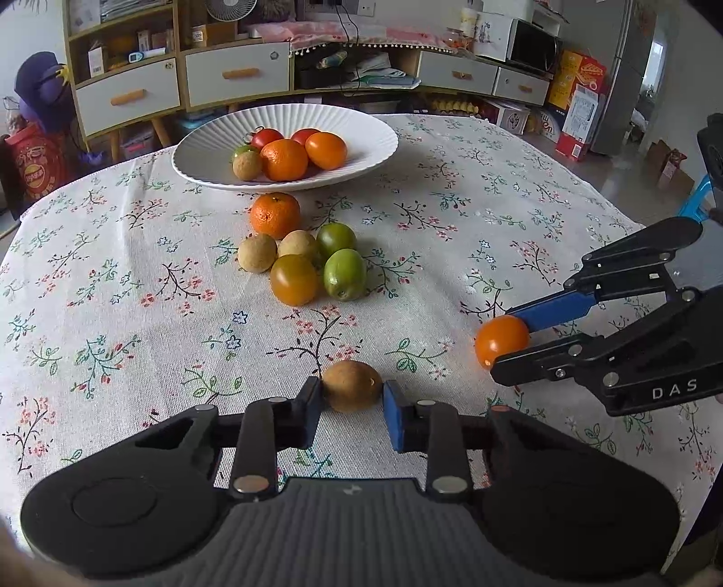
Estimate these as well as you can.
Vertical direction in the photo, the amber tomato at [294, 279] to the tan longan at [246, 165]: up.
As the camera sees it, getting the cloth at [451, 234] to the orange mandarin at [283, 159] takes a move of 13.9 cm left, 6.4 cm up and 0.7 cm back.
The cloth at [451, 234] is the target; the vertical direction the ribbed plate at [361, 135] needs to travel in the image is down.
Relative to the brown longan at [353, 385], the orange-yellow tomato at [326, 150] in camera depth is farther.
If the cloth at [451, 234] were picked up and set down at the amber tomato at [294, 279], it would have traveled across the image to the left.
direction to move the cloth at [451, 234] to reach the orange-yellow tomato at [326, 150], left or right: left
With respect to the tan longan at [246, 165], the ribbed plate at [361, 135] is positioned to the right in the frame.
